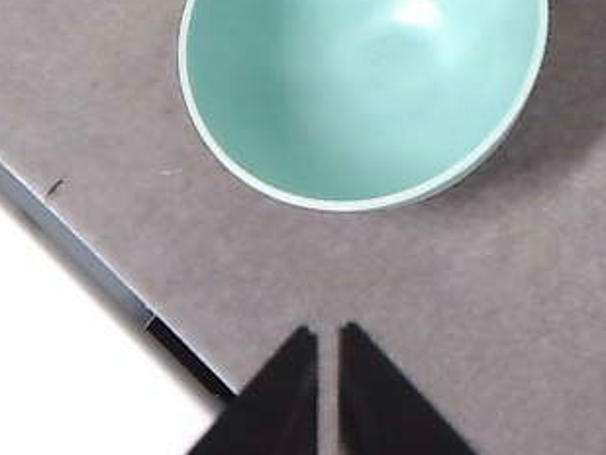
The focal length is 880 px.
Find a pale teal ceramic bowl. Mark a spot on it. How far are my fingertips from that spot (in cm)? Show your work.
Where the fingertips would meet: at (330, 354), depth: about 12.3 cm
Pale teal ceramic bowl: at (367, 16), depth: about 33.6 cm
Ahead = object depth - fingertip depth = 33.6 - 12.3 = 21.3 cm
Right of the fingertips: about 1.6 cm
Down from the fingertips: about -7.8 cm
Distance = sqrt(ahead^2 + right^2 + down^2) = sqrt(21.3^2 + 1.6^2 + (-7.8)^2) = 22.7 cm
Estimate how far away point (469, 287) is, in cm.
30.1
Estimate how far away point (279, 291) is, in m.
0.319
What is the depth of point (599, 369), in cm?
28.2
